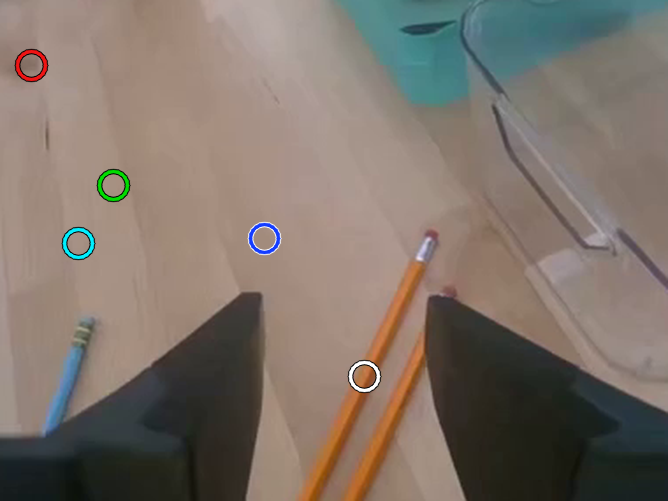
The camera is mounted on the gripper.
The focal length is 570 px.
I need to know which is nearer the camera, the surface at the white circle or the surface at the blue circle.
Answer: The surface at the white circle, it seems.
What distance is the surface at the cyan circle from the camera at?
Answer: Around 35.4 centimeters.
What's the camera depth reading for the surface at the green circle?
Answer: Approximately 37.2 centimeters.
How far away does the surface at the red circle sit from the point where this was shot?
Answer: I'd say 44.9 centimeters.
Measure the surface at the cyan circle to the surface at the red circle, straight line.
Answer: Somewhere around 19.7 centimeters.
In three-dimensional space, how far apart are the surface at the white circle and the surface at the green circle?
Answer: Close to 21.4 centimeters.
